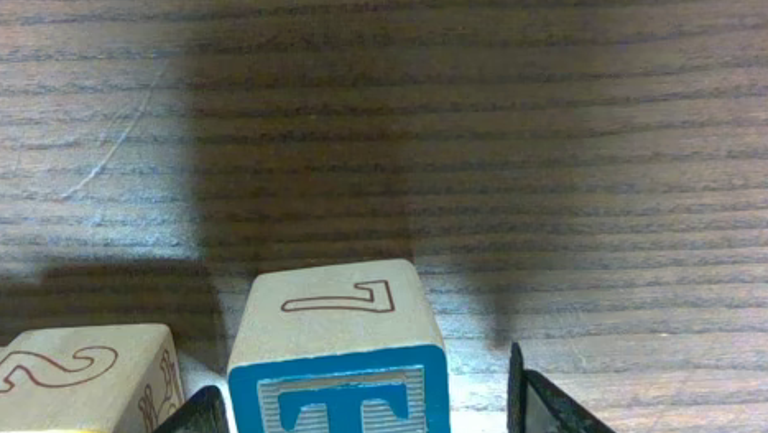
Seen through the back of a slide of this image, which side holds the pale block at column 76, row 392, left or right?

right

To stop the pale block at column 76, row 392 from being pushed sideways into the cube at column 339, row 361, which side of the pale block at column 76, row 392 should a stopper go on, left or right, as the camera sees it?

right

